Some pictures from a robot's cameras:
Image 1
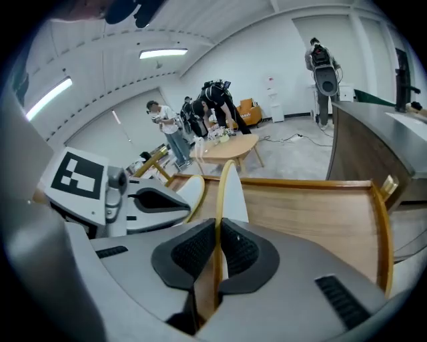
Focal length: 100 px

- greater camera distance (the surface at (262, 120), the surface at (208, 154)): surface at (262, 120)
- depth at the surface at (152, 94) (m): 2.50
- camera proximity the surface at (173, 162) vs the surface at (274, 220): surface at (274, 220)
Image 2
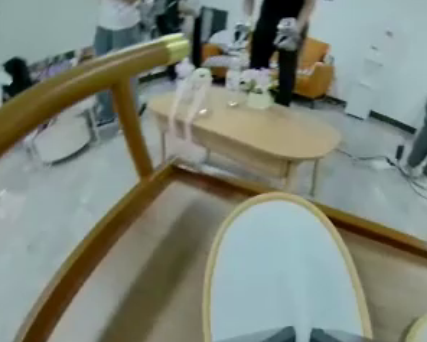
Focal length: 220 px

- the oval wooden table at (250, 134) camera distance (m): 0.87
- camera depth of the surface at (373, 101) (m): 2.12
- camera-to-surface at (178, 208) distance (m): 0.23
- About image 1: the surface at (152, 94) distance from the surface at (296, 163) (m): 4.19
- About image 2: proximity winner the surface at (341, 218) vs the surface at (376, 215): surface at (341, 218)
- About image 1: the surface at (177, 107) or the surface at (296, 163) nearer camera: surface at (296, 163)
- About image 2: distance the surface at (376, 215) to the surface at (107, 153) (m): 1.91
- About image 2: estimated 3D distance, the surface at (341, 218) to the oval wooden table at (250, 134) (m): 0.71
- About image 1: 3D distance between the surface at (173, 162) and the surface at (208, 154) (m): 1.61
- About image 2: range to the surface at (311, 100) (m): 2.54
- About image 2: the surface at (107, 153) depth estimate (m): 1.74
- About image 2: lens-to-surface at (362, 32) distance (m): 2.06
